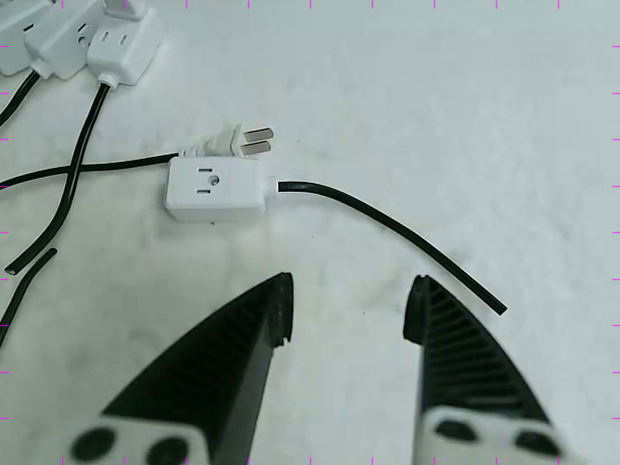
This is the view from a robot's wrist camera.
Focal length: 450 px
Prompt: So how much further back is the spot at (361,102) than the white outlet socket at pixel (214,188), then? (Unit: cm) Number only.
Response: 3.6

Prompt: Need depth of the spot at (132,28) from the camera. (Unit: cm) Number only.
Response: 26.3

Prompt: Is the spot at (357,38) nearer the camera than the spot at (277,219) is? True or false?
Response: False.

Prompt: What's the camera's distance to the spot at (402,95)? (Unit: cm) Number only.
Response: 25.9

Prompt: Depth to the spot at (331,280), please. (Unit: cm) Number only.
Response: 22.2

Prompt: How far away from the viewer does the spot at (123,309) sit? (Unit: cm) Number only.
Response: 22.4

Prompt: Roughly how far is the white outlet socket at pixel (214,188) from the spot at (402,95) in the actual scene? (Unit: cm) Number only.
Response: 12.0

